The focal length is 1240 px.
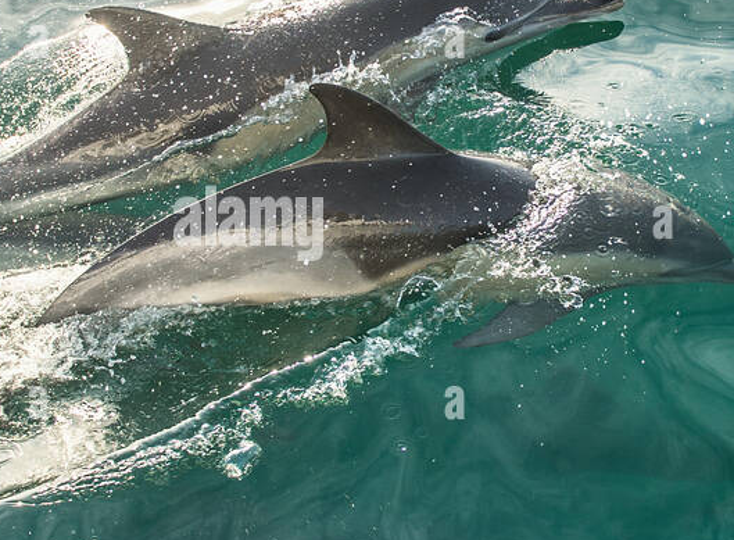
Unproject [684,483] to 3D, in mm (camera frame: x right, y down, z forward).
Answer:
(1263, 858, 5102)

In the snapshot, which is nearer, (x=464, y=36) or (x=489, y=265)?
(x=489, y=265)

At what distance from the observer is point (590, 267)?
238 inches

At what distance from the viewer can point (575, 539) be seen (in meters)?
4.85

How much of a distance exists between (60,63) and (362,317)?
10.4 ft

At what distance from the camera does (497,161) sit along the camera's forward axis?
20.9ft

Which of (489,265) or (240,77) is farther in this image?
(240,77)

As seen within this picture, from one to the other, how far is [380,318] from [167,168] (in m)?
1.81

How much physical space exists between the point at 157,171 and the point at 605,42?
312cm

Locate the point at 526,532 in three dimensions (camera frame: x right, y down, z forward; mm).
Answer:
(612, 1020, 4883)

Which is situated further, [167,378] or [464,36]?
[464,36]

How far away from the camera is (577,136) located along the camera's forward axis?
7135 mm

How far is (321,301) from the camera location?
5.95 m

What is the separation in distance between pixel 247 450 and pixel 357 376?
0.67 meters

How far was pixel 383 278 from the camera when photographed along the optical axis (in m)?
5.94

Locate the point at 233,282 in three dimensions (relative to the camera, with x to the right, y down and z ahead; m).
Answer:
(-0.64, 0.06, 5.90)

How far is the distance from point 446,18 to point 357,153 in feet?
6.85

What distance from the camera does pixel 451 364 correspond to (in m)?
5.62

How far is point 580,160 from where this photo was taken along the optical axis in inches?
267

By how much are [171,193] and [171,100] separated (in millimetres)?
527

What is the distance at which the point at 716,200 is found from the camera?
668 cm
